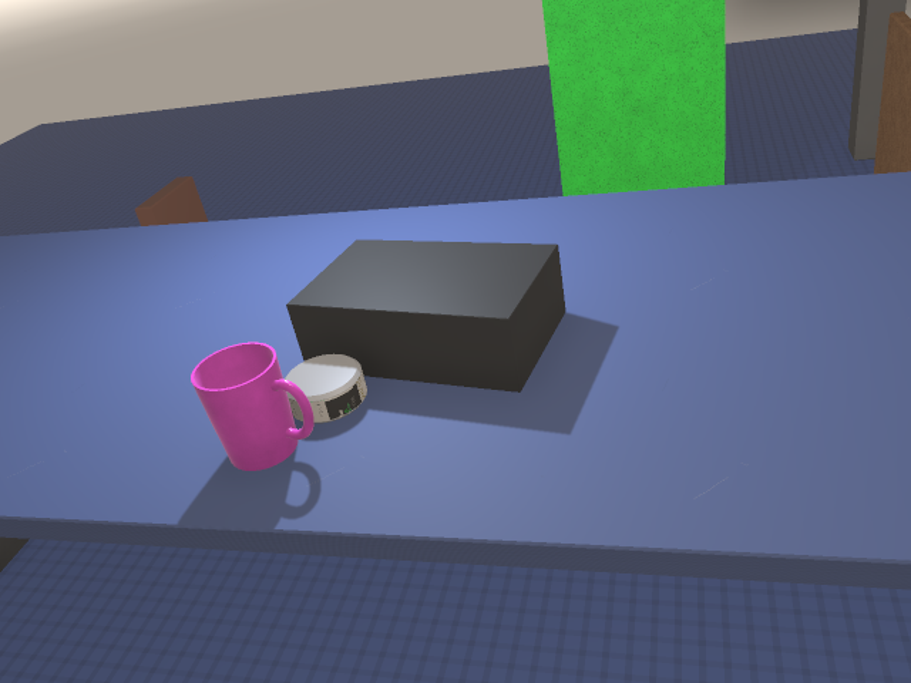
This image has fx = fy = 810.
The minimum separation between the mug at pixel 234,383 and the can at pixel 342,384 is 0.01 metres.
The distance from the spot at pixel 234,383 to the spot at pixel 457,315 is 0.23 metres.
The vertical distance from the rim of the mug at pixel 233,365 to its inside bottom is 0.09 metres.
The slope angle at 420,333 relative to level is 90°.
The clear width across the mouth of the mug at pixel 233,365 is 0.08 metres.
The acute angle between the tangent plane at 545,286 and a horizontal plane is 90°.
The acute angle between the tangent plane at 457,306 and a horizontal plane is 0°.
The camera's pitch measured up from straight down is 59°.
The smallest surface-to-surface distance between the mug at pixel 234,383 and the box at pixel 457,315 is 0.09 metres.
